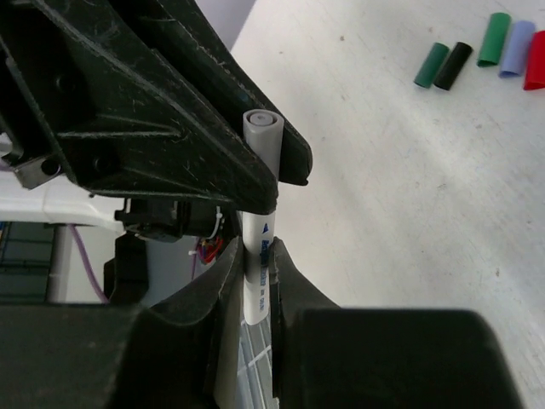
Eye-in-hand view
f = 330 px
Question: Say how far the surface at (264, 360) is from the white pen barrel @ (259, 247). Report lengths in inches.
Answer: 11.7 in

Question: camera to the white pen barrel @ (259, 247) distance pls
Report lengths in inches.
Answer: 5.3 in

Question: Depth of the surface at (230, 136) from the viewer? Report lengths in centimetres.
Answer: 9.8 cm

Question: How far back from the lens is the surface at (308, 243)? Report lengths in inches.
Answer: 13.6 in

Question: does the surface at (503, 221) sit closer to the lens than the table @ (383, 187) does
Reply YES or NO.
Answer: YES

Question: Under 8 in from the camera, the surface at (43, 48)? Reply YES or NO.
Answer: YES

